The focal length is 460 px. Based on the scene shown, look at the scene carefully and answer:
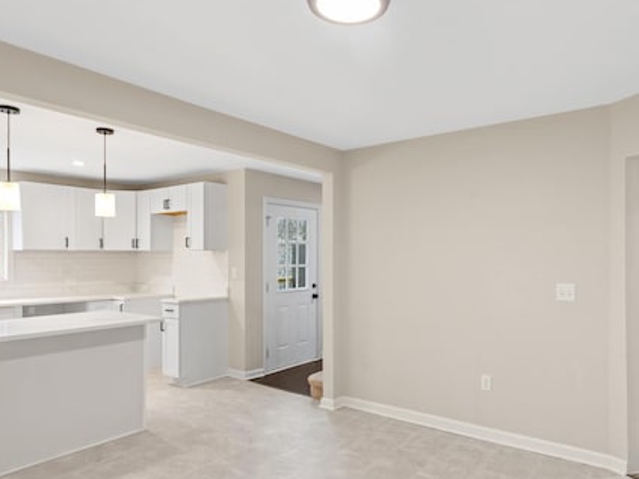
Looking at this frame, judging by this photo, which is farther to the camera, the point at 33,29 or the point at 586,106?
the point at 586,106

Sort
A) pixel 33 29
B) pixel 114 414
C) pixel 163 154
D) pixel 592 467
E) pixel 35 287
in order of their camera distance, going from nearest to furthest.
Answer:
1. pixel 33 29
2. pixel 592 467
3. pixel 114 414
4. pixel 163 154
5. pixel 35 287

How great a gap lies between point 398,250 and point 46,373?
2762 millimetres

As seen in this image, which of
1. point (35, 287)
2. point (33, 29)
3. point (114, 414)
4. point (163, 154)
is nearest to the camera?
point (33, 29)

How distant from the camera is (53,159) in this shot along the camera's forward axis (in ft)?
17.3

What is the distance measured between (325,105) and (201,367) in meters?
3.42

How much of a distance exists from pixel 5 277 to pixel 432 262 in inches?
199

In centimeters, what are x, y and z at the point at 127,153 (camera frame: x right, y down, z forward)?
(-187, -84, 489)

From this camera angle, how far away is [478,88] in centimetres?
274

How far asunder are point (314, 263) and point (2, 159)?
3589 millimetres

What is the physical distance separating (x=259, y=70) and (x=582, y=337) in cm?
267

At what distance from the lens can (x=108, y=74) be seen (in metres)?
2.80

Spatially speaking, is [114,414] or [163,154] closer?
[114,414]

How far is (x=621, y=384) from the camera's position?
9.00 ft

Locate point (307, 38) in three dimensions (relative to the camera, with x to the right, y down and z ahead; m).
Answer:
(-0.04, -0.93, 2.23)

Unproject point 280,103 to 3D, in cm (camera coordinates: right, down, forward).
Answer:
(-24, -90, 318)

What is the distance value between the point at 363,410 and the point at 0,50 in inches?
140

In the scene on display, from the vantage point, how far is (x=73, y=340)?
11.6 ft

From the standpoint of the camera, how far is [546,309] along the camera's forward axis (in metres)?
3.12

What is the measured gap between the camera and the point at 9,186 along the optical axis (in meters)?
3.38

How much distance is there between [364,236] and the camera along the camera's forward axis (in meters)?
4.25

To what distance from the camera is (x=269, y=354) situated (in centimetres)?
564

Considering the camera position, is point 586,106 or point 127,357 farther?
point 127,357
